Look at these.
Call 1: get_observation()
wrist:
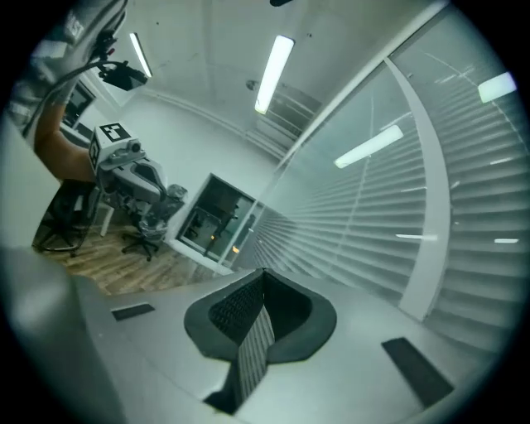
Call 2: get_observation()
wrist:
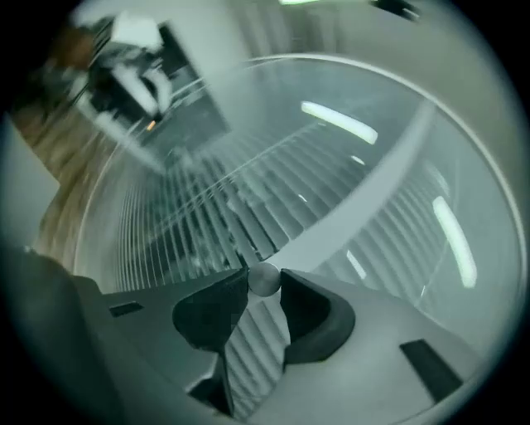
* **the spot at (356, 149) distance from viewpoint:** 0.29 m
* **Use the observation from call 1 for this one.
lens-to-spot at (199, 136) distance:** 2.70 m
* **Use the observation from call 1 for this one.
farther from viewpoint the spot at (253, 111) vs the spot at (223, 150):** The spot at (223, 150)
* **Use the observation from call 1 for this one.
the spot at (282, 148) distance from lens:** 2.90 m
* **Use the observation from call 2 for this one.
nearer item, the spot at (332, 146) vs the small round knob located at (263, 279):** The small round knob located at (263, 279)
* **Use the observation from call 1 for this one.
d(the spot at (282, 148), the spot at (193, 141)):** 2.24 m
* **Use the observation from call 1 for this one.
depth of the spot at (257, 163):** 3.10 m
